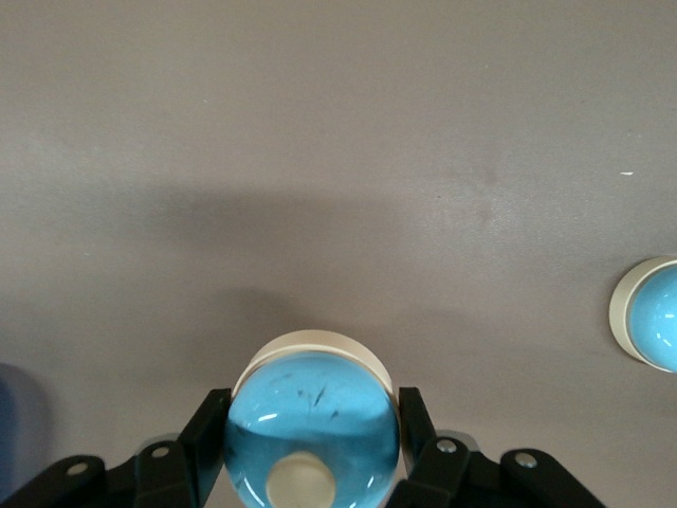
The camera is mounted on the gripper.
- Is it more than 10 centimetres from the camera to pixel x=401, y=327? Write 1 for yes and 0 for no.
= 1
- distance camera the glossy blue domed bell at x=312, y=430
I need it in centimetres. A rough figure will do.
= 12
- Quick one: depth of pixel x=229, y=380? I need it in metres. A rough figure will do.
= 0.25
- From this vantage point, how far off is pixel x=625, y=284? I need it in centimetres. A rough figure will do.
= 23
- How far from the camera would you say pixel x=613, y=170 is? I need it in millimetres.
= 224
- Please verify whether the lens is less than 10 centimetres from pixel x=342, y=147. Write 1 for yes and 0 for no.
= 0
